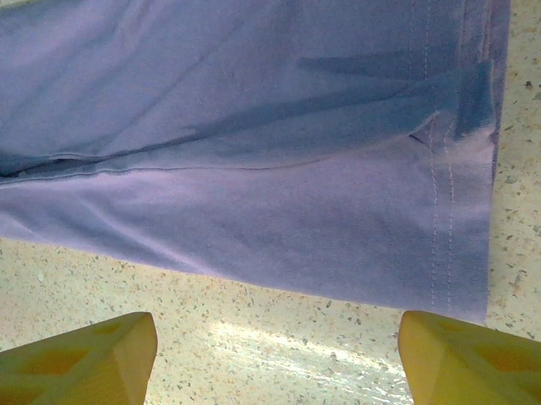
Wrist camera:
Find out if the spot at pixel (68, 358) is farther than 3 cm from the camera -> yep
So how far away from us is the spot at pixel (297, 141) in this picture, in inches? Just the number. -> 6.7
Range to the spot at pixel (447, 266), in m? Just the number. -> 0.155
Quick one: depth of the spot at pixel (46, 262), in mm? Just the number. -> 291
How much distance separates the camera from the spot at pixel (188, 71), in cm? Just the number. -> 20.7
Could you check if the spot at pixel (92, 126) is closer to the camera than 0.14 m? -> nope
